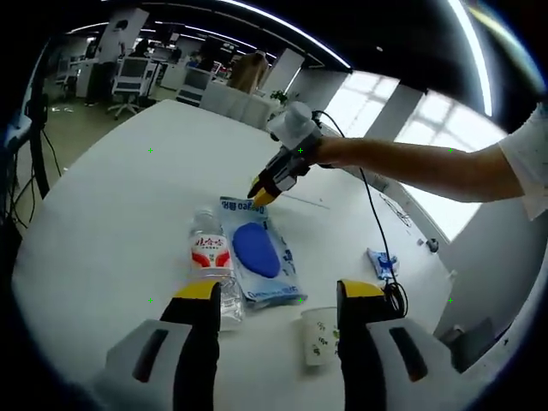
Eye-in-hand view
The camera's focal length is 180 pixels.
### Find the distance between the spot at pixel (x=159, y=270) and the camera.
0.18 m.

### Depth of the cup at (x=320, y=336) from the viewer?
0.17 m.

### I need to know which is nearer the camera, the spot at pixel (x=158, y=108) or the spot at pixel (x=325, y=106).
The spot at pixel (x=158, y=108).

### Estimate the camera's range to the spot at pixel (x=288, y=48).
4.15 m.

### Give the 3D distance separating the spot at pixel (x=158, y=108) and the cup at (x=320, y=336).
0.88 m.

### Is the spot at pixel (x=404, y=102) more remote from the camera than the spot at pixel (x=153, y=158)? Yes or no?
Yes.

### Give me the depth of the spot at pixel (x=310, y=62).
4.69 m.

